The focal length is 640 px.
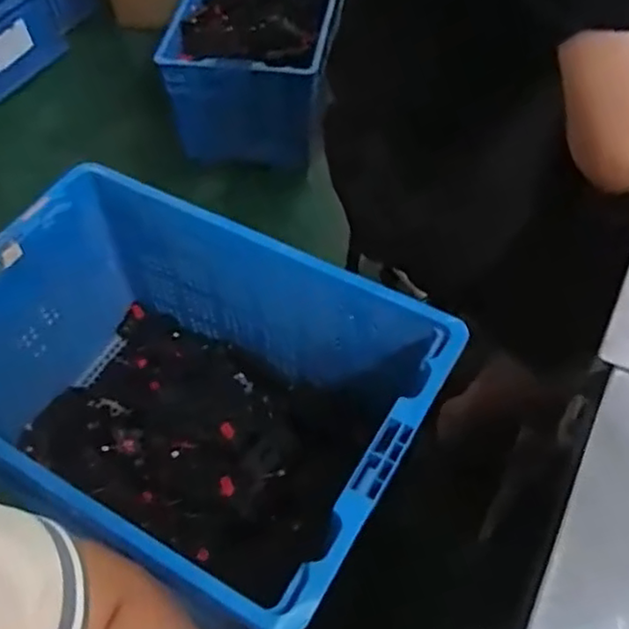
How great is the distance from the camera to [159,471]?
2.745 ft

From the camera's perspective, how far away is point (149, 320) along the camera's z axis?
108.3 cm

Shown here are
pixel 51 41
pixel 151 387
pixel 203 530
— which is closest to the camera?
pixel 203 530

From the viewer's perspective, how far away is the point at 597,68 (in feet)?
1.763

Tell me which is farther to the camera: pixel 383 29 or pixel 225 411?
pixel 225 411

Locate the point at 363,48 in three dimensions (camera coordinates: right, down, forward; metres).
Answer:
(0.059, -0.331, 0.838)

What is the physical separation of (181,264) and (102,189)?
5.88 inches

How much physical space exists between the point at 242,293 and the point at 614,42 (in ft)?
1.812

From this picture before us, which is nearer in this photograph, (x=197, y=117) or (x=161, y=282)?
(x=161, y=282)

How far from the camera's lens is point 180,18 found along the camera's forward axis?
1.709 m

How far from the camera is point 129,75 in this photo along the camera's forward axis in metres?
2.206

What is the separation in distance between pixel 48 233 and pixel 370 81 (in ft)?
1.580

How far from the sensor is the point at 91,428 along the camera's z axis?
91.7cm

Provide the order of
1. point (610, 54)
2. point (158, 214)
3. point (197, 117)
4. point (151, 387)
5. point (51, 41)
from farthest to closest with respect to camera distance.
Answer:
point (51, 41) > point (197, 117) > point (151, 387) > point (158, 214) > point (610, 54)

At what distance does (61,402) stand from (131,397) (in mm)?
110

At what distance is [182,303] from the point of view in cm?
98.6

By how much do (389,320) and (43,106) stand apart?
73.86 inches

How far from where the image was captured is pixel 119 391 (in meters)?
1.018

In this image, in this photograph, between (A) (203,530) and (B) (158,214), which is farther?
(B) (158,214)

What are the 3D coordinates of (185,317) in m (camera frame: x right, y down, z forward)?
(-0.206, 0.006, 1.007)

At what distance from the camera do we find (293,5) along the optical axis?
1.815 meters

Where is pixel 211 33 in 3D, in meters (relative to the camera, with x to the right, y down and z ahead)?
(-0.271, -0.725, 1.709)

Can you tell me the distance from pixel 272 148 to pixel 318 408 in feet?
2.957
